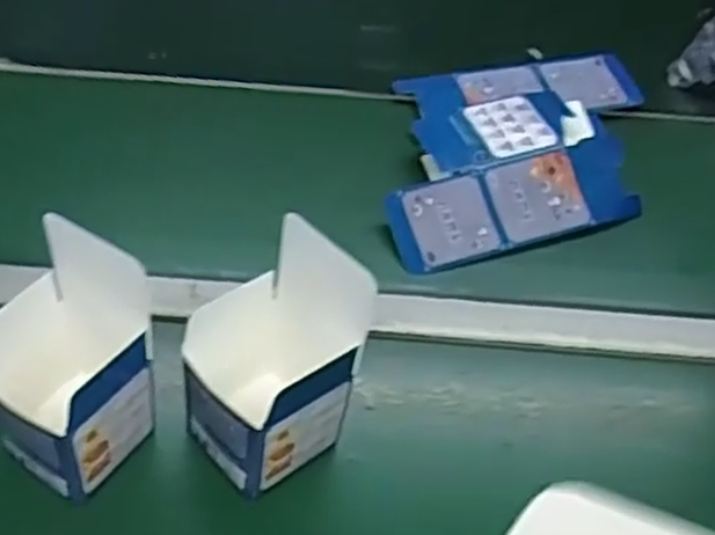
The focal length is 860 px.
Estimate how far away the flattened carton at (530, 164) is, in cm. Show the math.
Edge pixels: (386, 199), (640, 199)
True size: about 24.5 cm
Apparent size = 640 - 386 = 254 px
Distance from the camera = focal length * true size / apparent size = 860 * 24.5 / 254 = 83.0 cm
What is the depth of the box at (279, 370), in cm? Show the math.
Edge pixels: (368, 269), (201, 446)
True size: about 16.6 cm
Apparent size = sqrt((368 - 201)^2 + (446 - 269)^2) = 243 px
Distance from the camera = focal length * true size / apparent size = 860 * 16.6 / 243 = 58.7 cm
